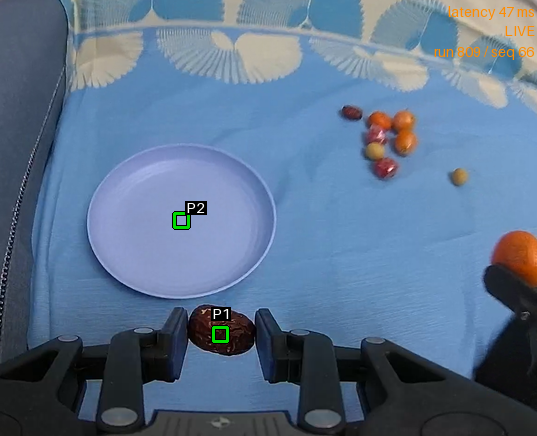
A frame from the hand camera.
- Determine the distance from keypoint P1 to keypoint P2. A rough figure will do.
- Measured in 3D, the distance from keypoint P1 to keypoint P2 is 253 mm.
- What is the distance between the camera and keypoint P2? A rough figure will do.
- The distance from the camera to keypoint P2 is 368 mm.
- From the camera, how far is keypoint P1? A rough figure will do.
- The depth at keypoint P1 is 132 mm.
